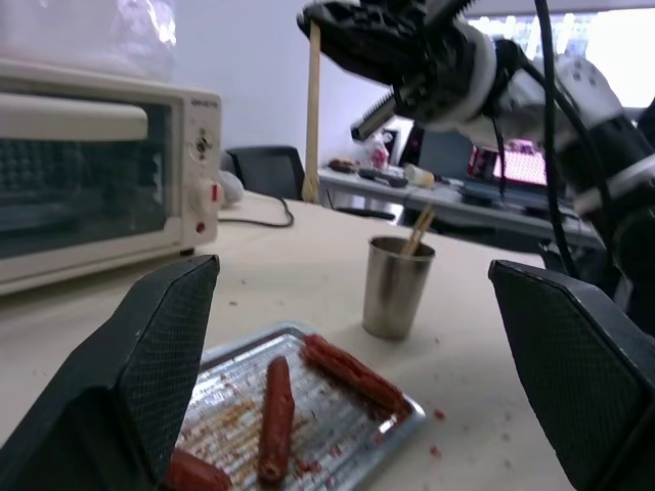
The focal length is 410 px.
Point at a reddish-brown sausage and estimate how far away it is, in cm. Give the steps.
Position in the image: (278, 399)
Opposite edges: (263, 418), (291, 421)
Span in pixels = sqrt((291 - 263)^2 + (421 - 418)^2) = 28 px
Physical span ≈ 1.7 cm
Depth = focal length * physical span / span in pixels = 410 * 1.7 / 28 = 24.9 cm
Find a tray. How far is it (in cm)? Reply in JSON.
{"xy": [342, 440], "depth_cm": 24.5}
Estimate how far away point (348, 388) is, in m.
0.29
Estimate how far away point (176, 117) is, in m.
0.39
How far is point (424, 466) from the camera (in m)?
0.23
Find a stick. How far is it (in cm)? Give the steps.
Position in the image: (310, 186)
Opposite edges: (310, 201), (318, 27)
Span in pixels = sqrt((318 - 310)^2 + (201 - 27)^2) = 174 px
Physical span ≈ 10.7 cm
Depth = focal length * physical span / span in pixels = 410 * 10.7 / 174 = 25.2 cm
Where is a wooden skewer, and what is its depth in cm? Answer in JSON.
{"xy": [426, 217], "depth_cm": 38.9}
